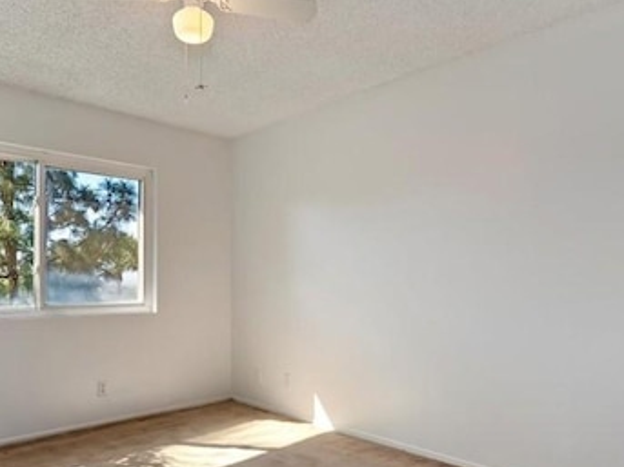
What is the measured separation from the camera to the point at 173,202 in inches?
174

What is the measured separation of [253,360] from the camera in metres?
4.58

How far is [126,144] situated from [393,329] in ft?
8.66

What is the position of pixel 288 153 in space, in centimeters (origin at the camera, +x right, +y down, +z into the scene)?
(-24, -69, 444)

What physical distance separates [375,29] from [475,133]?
3.00ft

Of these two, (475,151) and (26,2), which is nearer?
(26,2)

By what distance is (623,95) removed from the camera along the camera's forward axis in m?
2.83

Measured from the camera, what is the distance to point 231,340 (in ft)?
15.7

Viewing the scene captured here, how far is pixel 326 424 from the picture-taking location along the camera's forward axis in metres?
3.93

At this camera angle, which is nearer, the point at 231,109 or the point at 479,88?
the point at 479,88

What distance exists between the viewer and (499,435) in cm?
308

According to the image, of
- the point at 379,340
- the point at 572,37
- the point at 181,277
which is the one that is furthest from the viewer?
the point at 181,277

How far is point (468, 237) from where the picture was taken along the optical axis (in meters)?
3.30

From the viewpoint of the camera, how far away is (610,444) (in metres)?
2.72

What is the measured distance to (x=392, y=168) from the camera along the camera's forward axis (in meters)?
3.71

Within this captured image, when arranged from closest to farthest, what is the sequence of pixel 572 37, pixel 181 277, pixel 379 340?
pixel 572 37, pixel 379 340, pixel 181 277

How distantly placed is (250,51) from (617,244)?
2281 mm

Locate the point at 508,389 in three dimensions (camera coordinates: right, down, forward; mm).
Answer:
(1138, 939, 3069)

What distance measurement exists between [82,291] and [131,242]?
2.03 feet

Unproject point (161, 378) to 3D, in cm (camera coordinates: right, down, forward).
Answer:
(-135, 129, 418)

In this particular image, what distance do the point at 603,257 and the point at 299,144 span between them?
7.90ft

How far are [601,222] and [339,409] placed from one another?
2.18m

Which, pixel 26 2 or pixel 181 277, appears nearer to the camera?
pixel 26 2
